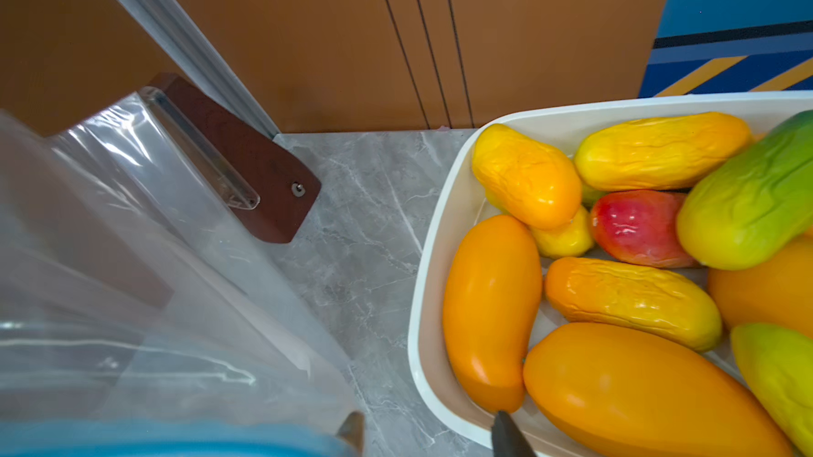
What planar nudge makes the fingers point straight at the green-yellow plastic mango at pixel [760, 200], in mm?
192 mm to the right, 33 mm up
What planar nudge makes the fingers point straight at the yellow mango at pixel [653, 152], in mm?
163 mm to the right, 48 mm up
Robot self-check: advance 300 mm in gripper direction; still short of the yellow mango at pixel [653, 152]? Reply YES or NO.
NO
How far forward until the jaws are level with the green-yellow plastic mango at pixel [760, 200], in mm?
approx. 112 mm
